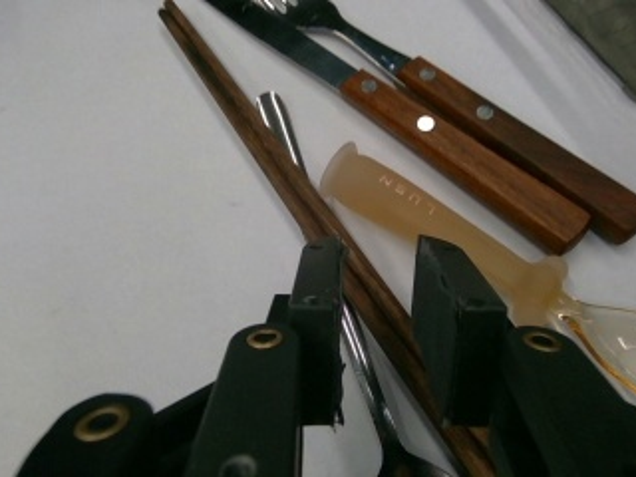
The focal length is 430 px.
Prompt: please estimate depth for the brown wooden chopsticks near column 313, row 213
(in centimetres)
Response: Roughly 14.7cm.

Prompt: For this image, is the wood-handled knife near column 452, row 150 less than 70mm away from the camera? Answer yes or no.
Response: no

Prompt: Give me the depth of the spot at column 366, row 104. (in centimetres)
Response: Its depth is about 15.7cm.

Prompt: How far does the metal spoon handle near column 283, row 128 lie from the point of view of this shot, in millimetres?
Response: Its depth is about 164mm.

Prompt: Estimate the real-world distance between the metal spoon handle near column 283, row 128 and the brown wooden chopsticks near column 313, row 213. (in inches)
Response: My estimate is 1.5in.

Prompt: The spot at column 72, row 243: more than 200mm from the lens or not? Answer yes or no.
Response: no

